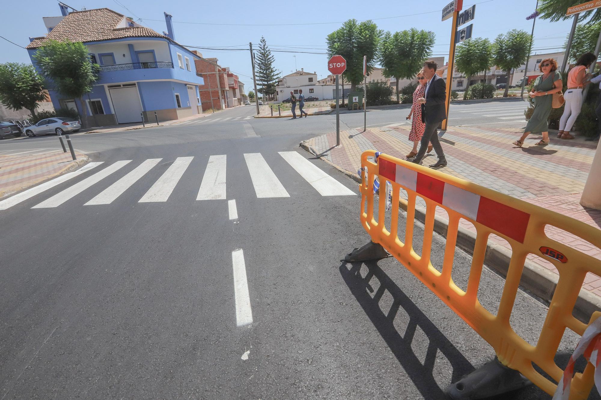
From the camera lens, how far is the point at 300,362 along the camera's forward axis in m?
2.08

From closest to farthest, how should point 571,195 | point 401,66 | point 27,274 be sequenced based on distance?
1. point 27,274
2. point 571,195
3. point 401,66

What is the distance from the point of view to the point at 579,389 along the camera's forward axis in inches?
55.8

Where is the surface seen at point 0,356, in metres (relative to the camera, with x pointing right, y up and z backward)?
(-2.31, -1.20, -2.28)

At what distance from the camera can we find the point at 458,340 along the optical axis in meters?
2.18

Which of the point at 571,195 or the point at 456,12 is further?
the point at 456,12

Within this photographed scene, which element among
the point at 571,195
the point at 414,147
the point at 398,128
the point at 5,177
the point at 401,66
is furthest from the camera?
the point at 401,66

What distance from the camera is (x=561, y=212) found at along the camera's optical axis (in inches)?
144

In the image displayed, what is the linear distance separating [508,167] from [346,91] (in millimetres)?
60161

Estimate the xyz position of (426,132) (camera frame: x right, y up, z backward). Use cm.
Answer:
(252, 134, -592)

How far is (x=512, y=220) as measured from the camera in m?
1.65

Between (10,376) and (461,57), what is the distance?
135 ft

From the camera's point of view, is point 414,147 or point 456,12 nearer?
point 414,147

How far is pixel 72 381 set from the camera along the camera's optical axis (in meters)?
2.02

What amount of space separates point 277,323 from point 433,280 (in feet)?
4.27

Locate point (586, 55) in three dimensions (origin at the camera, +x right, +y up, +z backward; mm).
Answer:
(6173, 3130, -6422)

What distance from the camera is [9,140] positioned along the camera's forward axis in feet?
71.8

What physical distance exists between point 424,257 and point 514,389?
98 cm

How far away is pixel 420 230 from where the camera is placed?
154 inches

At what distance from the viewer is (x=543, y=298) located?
253cm

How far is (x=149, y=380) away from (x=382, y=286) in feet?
6.67

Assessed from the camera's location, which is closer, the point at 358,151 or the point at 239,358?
the point at 239,358

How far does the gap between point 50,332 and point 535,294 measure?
13.7 feet
